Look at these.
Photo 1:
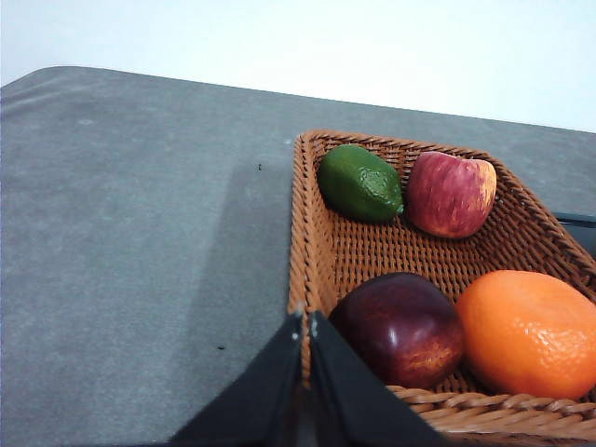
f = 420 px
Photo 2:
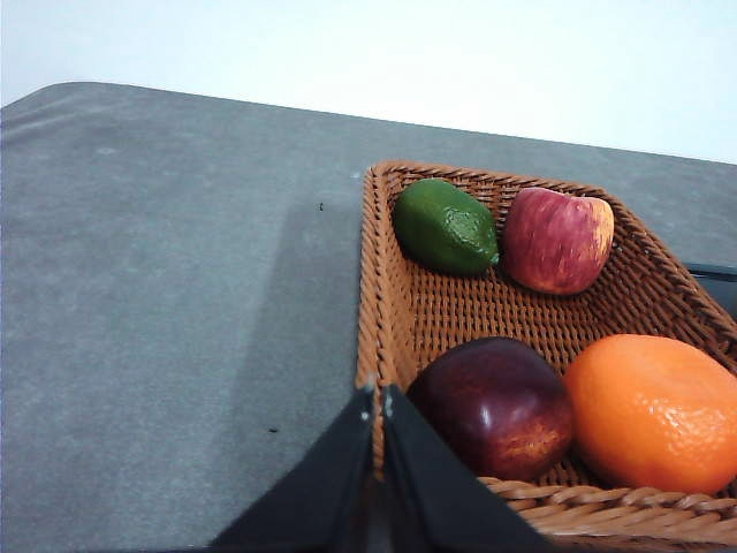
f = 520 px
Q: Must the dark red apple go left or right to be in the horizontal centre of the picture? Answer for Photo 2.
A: left
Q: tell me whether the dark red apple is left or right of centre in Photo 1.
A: right
